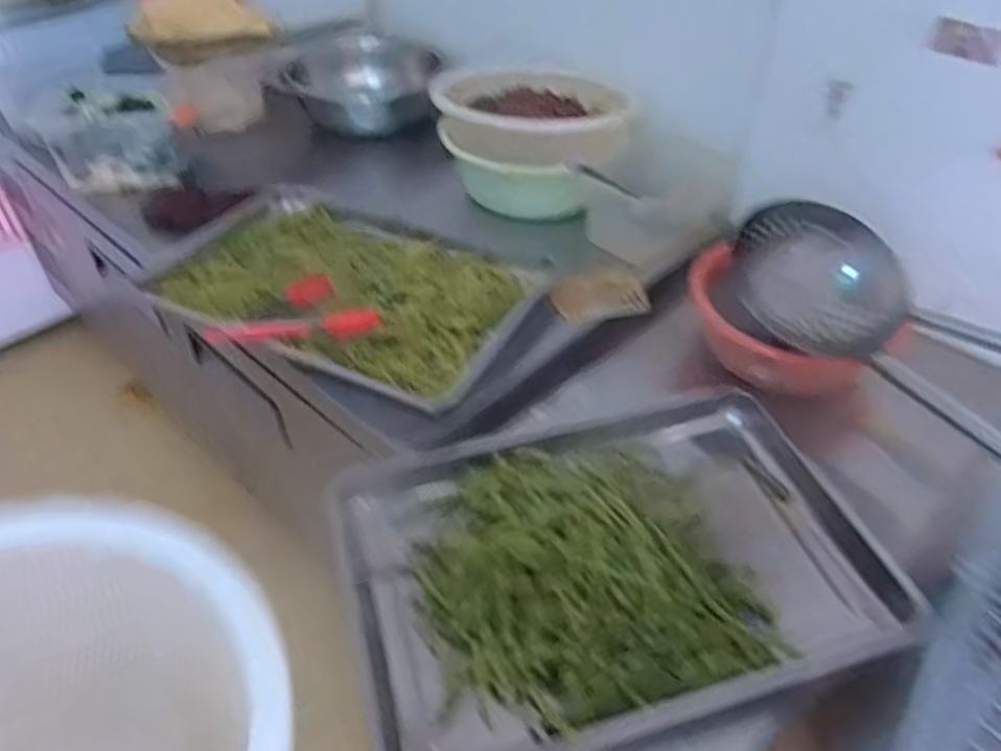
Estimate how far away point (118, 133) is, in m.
1.225
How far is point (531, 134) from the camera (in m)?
1.202
